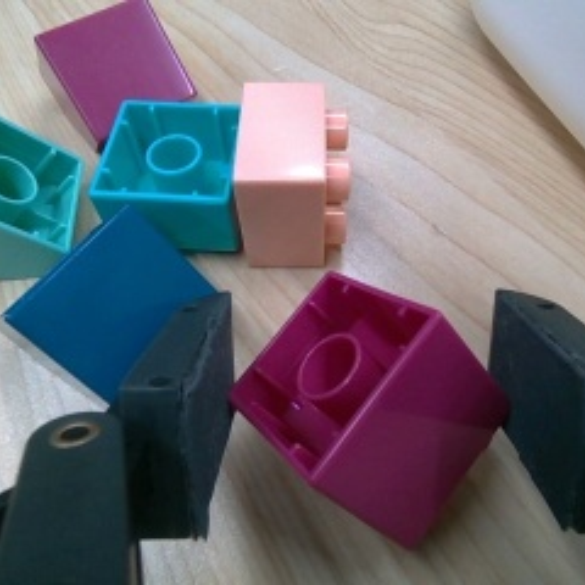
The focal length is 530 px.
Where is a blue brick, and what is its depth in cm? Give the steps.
Position in the image: (106, 298)
Edges: (54, 361), (165, 239)
Span in pixels = sqrt((165 - 54)^2 + (361 - 239)^2) = 165 px
Real span: about 3.1 cm
Distance from the camera = focal length * real span / span in pixels = 530 * 3.1 / 165 = 10.0 cm
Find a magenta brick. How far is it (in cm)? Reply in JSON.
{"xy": [369, 398], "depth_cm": 7.1}
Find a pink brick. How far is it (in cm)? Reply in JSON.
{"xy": [286, 171], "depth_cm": 10.8}
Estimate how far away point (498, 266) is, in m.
0.134
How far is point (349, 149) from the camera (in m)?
0.155
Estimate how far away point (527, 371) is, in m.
0.082
